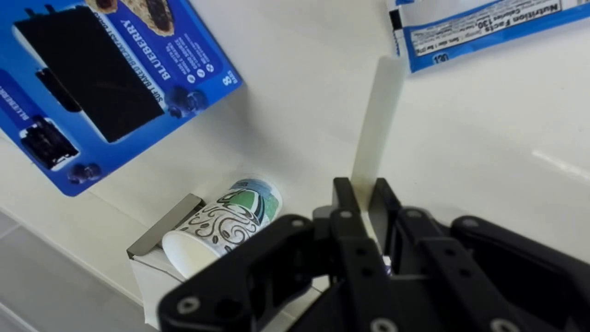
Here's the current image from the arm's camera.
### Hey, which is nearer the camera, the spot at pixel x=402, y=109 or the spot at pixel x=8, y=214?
the spot at pixel x=402, y=109

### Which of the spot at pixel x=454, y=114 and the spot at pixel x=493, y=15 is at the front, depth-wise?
the spot at pixel x=493, y=15

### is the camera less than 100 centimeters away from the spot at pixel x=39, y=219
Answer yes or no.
yes

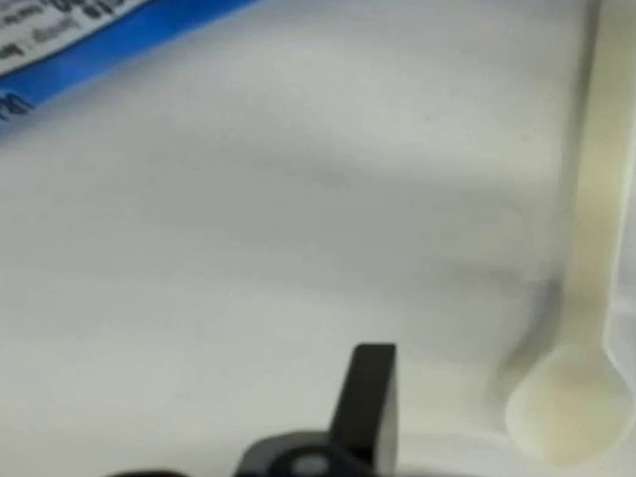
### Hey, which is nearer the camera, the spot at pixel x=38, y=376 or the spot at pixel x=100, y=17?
the spot at pixel x=100, y=17

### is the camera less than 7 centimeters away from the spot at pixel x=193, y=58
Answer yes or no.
no

